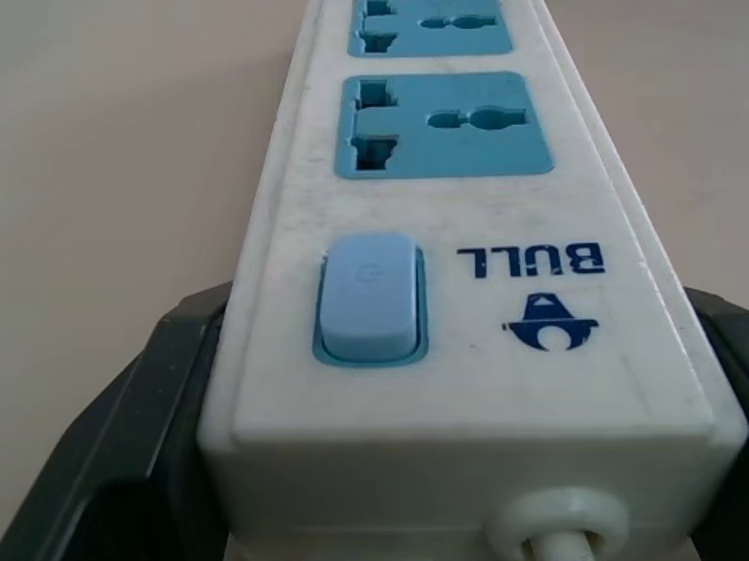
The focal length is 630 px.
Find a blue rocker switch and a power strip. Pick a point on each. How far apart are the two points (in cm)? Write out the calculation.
Blue rocker switch: at (370, 274), depth ≈ 7.3 cm
Power strip: at (466, 370), depth ≈ 6.7 cm
Offset in the image plane ≈ 1.4 cm
Depth offset = 7.3 − 6.7 = 0.6 cm
Total distance = √(offset in the image plane² + depth offset²) = √(1.4² + 0.6²) = 1.5 cm
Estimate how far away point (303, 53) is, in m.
0.130
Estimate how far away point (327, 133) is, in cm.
10.4
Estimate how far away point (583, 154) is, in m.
0.095
